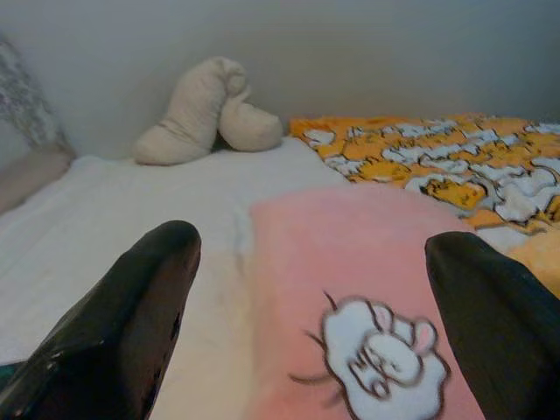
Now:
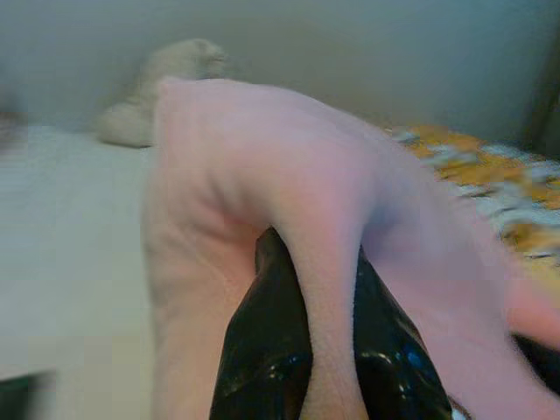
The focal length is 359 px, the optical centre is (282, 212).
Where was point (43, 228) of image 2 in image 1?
[76, 238]
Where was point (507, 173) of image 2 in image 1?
[556, 150]
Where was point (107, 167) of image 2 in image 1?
[140, 184]
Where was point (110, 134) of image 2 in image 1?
[144, 155]
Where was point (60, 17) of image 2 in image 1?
[99, 59]
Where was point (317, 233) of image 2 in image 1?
out of view
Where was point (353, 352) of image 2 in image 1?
out of view
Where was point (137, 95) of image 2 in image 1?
[167, 118]
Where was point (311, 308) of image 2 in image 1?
out of view
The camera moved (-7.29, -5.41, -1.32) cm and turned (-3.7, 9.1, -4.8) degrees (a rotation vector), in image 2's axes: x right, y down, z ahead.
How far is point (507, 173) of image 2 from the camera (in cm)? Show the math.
Same point in image 1: (556, 150)
Lens distortion: small
Corrected for the turn = (556, 150) rotated by (3.7, -9.1, 4.8) degrees = (482, 152)
Shift in x = 482 - 507 = -25 px
Pixels from centre = 482 - 282 = 200 px
Depth = (focal length * move right - pixels from centre * move ahead) / shift = (359 * (-7.29) - 200 * (-1.32)) / (-25) = (-2617.11 - (-264)) / (-25) = -2353.11 / (-25) = 94.1 cm
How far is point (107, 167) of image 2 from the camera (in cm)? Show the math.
Same point in image 1: (140, 184)
Lens distortion: small
Corrected for the turn = (140, 184) rotated by (3.7, -9.1, 4.8) degrees = (72, 142)
Shift in x = 72 - 107 = -35 px
Pixels from centre = 72 - 282 = -210 px
Depth = (focal length * move right - pixels from centre * move ahead) / shift = (359 * (-7.29) - (-210) * (-1.32)) / (-35) = (-2617.11 - 277.2) / (-35) = -2894.31 / (-35) = 82.7 cm
